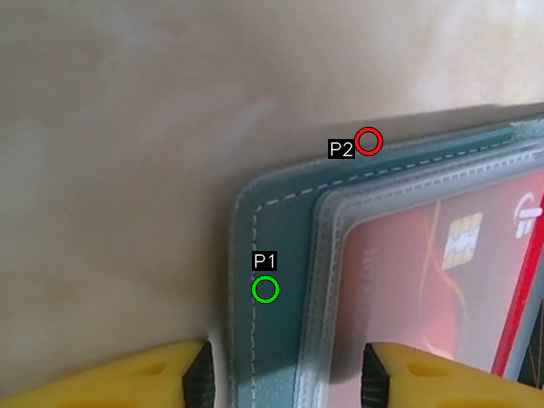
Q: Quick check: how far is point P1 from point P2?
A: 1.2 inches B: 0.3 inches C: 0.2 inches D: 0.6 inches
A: A
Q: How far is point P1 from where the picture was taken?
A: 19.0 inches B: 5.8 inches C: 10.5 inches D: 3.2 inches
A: D
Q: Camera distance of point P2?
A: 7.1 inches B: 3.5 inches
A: B
